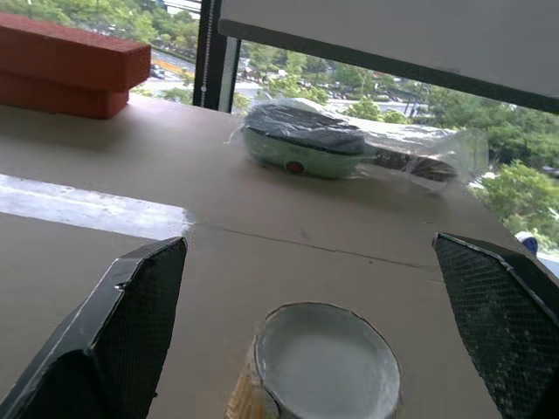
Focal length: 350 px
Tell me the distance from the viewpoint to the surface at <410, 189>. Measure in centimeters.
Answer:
I'd estimate 48.8 centimeters.
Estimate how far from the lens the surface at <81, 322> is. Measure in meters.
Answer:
The camera is 0.061 meters from the surface at <81, 322>.
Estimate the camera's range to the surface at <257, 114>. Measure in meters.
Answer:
Approximately 0.483 meters.
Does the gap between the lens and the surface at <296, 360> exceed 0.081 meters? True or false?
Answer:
True.
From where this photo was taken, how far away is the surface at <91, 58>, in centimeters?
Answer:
Maybe 44.4 centimeters.
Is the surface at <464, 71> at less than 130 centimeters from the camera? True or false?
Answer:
True.
